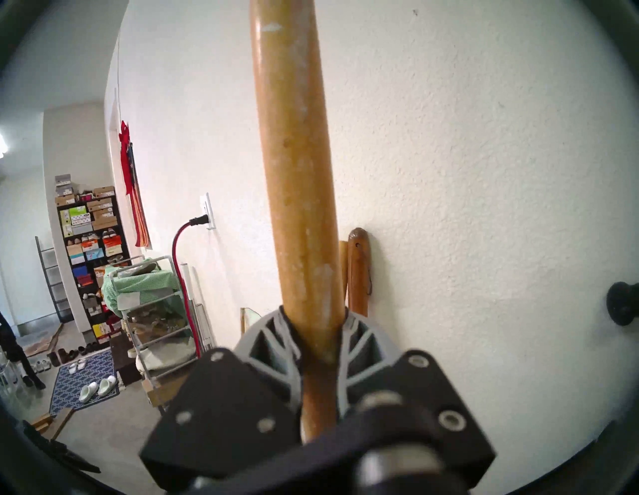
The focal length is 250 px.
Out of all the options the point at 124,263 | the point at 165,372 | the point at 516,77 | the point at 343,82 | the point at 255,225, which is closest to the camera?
the point at 516,77

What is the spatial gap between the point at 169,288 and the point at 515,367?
1311mm

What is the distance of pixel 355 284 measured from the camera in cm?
38.3

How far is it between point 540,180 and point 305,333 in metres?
0.299

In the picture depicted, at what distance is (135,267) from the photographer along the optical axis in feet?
3.746

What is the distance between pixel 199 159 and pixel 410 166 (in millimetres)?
705

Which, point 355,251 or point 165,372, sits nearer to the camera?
point 355,251

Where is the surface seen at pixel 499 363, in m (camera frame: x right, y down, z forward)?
(0.252, 0.163, 0.290)

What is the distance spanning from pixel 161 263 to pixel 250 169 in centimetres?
94.4

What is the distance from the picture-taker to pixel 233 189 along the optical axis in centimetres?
65.7

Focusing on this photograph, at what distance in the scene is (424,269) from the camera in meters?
0.344

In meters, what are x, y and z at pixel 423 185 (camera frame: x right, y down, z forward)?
(0.146, -0.081, 0.319)

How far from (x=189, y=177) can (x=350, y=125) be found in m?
0.719

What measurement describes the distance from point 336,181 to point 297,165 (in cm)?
34.9

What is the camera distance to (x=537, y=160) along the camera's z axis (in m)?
0.222

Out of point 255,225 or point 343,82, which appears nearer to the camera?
point 343,82

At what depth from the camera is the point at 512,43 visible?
0.198m

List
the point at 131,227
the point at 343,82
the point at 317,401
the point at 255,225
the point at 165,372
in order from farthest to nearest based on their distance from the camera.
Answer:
the point at 131,227 → the point at 165,372 → the point at 255,225 → the point at 343,82 → the point at 317,401

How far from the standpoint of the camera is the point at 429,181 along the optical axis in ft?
1.026

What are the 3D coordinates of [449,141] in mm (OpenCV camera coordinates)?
(166, -129, 283)

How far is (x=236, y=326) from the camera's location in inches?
33.85

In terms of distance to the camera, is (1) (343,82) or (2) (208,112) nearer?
(1) (343,82)

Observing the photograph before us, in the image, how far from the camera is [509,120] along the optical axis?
0.758ft
